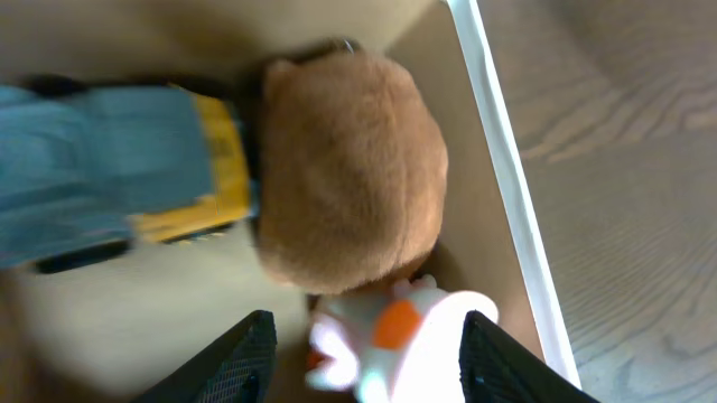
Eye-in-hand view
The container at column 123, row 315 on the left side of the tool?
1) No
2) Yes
2
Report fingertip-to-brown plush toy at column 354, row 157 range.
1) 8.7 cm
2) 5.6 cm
2
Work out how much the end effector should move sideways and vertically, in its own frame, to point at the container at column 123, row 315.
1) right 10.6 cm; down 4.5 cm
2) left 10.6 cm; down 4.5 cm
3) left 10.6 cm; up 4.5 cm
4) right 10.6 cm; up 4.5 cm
2
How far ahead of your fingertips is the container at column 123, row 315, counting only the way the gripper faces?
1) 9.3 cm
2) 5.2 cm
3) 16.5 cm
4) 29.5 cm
2
